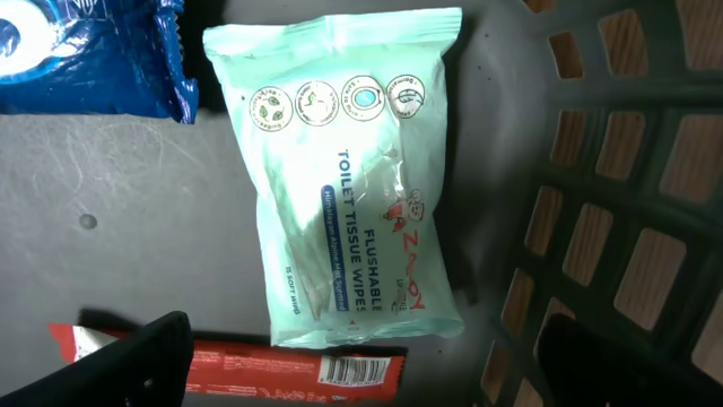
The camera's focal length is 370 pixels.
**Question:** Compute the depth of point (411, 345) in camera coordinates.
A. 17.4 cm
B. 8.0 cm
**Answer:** A

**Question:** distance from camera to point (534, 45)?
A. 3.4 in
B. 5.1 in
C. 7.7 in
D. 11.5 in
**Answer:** B

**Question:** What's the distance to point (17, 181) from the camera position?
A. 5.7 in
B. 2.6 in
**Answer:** A

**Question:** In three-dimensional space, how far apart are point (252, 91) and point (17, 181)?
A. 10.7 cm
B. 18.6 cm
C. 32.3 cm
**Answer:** A

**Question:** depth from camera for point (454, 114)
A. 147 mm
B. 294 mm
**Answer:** A

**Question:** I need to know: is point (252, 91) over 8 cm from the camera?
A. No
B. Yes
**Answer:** B

